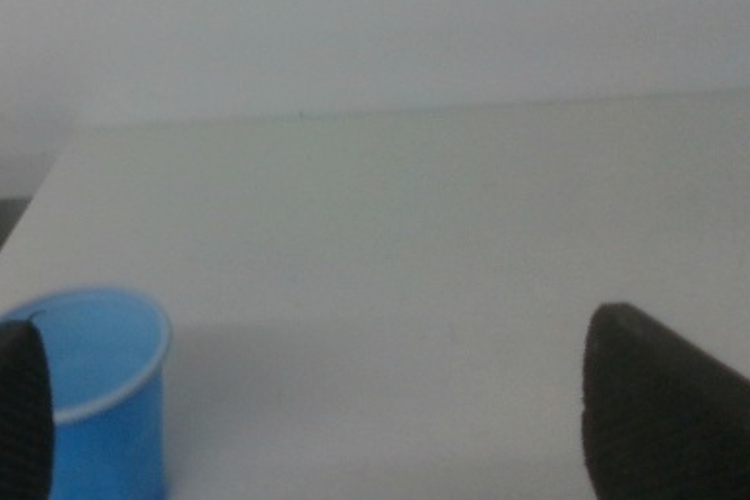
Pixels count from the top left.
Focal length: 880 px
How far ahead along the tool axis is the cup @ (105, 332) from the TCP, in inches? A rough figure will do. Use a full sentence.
Projected onto the approach axis, the distance from the fingertips to the cup @ (105, 332) comes to 7 in.
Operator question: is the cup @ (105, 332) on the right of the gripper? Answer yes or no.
no
